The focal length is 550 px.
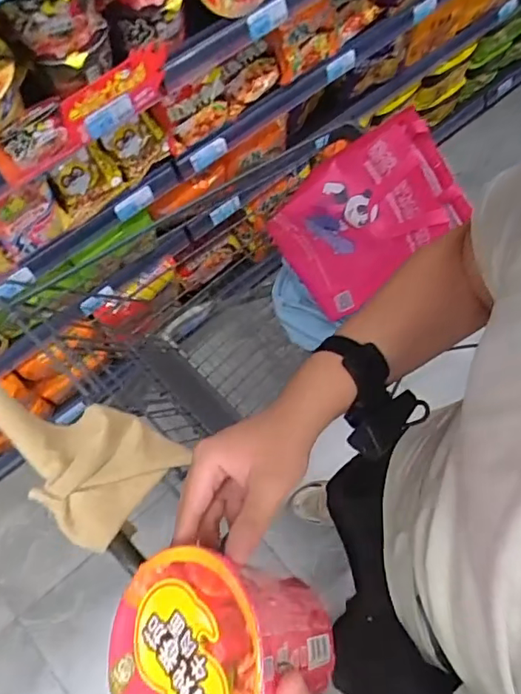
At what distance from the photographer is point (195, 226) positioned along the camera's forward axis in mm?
1208

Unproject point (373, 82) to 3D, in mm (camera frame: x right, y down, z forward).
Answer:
(268, -628, 1305)

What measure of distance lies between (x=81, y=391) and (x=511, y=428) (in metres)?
1.22

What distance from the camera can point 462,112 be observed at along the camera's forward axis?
1.71 m

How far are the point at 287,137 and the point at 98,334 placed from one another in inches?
24.68

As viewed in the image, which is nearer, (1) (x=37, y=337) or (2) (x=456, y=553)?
(2) (x=456, y=553)

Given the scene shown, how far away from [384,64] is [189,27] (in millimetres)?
627

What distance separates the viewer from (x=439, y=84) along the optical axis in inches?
58.67

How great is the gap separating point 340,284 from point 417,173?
0.26 meters

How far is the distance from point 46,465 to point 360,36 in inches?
39.78

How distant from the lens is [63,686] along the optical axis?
4.716 ft

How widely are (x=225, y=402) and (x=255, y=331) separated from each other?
214mm

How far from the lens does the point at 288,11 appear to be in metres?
0.90

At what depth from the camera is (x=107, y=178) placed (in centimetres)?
100.1

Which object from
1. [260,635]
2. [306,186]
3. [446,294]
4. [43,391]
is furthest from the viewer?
[43,391]

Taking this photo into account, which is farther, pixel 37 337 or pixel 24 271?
pixel 37 337

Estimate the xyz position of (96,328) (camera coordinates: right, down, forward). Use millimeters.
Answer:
(-366, -41, 1229)

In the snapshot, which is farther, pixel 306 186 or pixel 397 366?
pixel 306 186

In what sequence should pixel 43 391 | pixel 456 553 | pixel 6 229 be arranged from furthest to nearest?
pixel 43 391, pixel 6 229, pixel 456 553

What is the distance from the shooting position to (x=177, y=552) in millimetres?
374

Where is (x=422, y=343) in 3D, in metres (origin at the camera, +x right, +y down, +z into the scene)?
(0.148, -0.003, 0.503)

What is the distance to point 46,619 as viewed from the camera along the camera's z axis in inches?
57.39

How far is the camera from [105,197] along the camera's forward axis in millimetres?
1018
